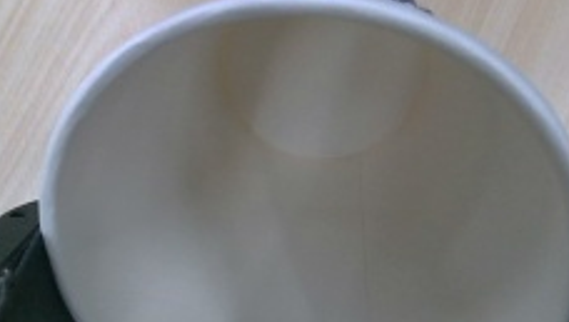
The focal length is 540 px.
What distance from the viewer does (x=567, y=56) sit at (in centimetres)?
20.2

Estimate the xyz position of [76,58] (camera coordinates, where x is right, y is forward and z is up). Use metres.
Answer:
(-0.069, 0.175, 0.034)

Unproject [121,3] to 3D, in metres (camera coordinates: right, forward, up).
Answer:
(-0.055, 0.179, 0.053)

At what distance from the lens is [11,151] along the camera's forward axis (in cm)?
16.8

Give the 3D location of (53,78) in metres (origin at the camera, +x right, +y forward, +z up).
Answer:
(-0.076, 0.173, 0.027)

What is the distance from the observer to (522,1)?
0.202 m

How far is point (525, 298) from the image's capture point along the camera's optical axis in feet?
0.268

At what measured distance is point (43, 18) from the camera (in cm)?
17.5

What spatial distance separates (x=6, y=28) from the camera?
0.172 metres

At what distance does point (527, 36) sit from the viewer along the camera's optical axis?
0.201 m

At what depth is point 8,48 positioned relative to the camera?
172mm

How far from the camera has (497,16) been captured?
0.656 feet
